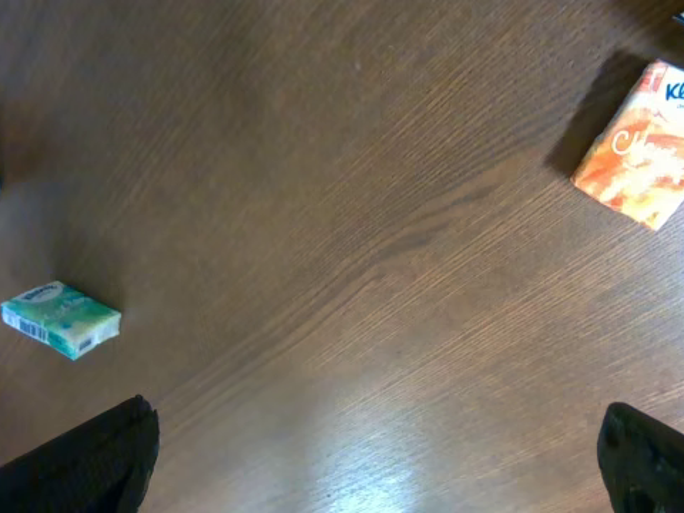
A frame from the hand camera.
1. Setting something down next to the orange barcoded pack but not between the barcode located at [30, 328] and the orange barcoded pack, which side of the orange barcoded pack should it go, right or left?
right
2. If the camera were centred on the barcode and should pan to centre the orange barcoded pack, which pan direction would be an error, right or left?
left
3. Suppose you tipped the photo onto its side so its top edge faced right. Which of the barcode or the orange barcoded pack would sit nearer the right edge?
the orange barcoded pack
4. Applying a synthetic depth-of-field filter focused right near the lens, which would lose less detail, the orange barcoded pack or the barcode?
the orange barcoded pack
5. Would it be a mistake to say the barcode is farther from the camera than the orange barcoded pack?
no
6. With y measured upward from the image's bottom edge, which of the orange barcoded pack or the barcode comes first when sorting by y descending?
the orange barcoded pack
